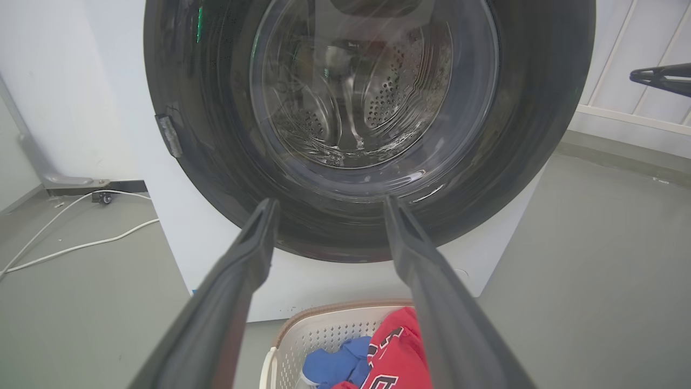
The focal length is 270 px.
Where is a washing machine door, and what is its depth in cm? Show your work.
Pixel: (216, 162)
Edge pixels: (160, 131), (564, 131)
Size in the image = 564 - 160 = 404 px
Actual size ≈ 48.8 cm
Distance from the camera = focal length · actual size / size in the image = 270 · 48.8 / 404 = 32.6 cm
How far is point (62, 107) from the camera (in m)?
0.80
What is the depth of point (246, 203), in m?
0.35
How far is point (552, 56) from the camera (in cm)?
29.1
